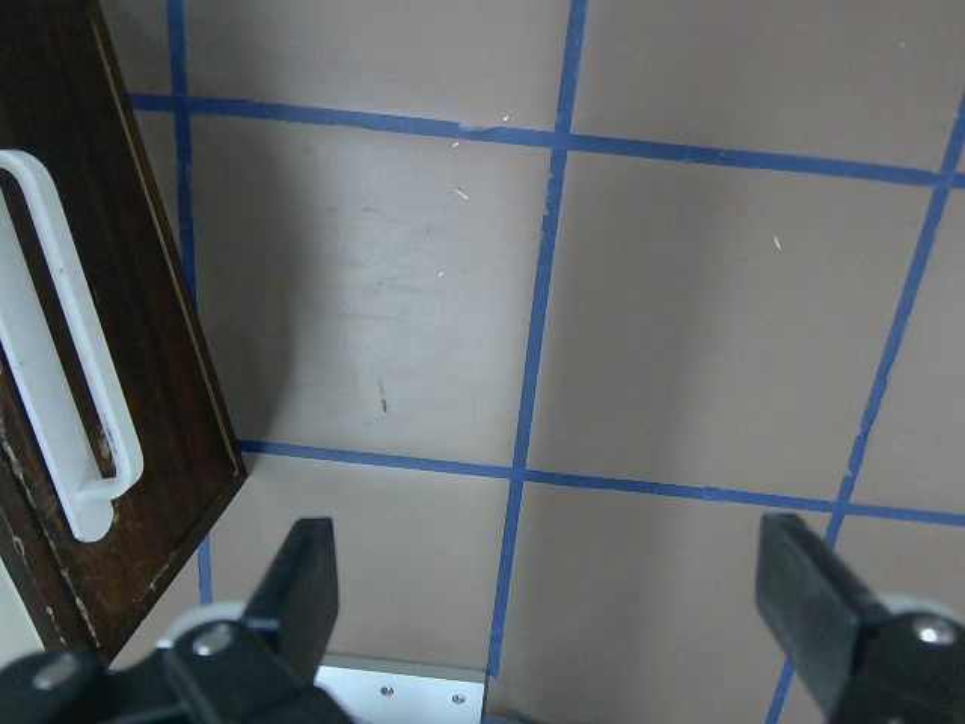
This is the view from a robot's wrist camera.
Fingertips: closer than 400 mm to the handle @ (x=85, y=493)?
Yep
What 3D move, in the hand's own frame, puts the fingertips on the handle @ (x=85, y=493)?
Left 211 mm / down 62 mm / forward 164 mm
